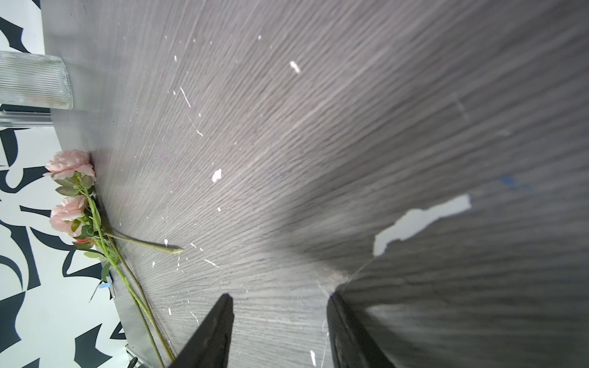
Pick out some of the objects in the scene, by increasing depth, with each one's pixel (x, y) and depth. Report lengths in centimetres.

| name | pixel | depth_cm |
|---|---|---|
| pink flower | [64, 164] | 36.5 |
| pink flower | [71, 208] | 40.3 |

